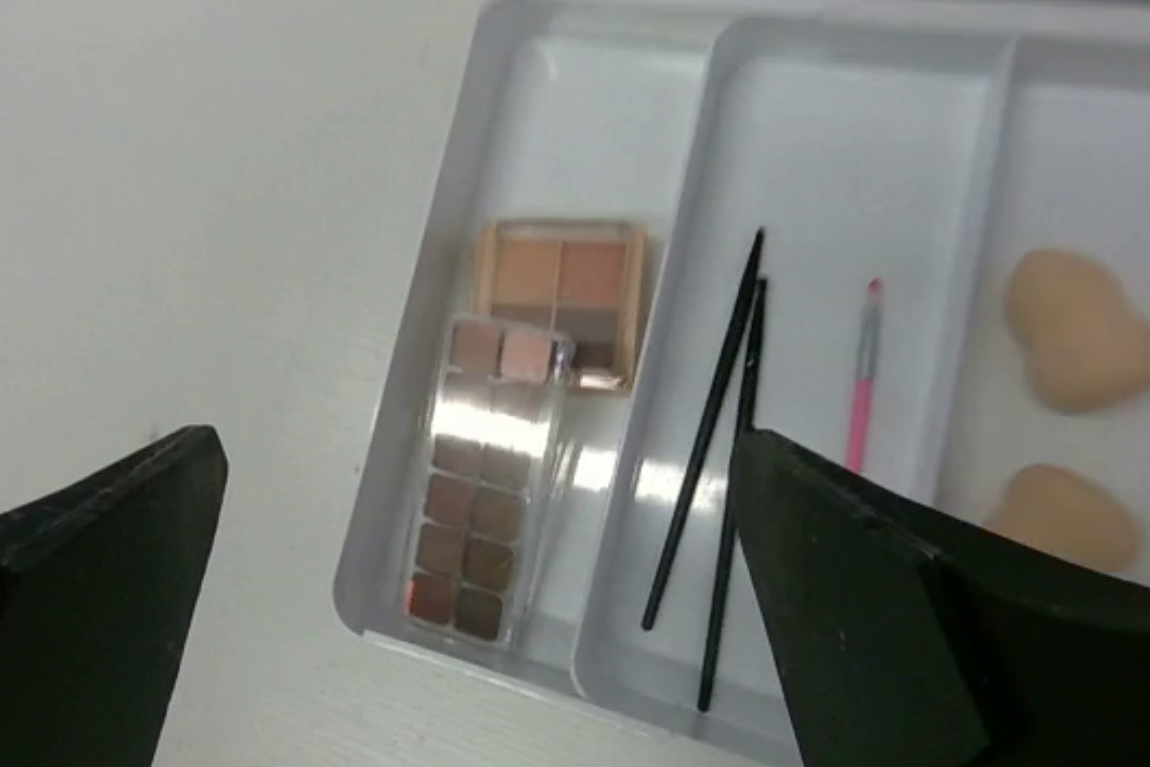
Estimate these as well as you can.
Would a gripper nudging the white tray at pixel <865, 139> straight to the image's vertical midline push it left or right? left
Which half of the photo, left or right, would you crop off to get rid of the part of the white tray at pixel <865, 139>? right
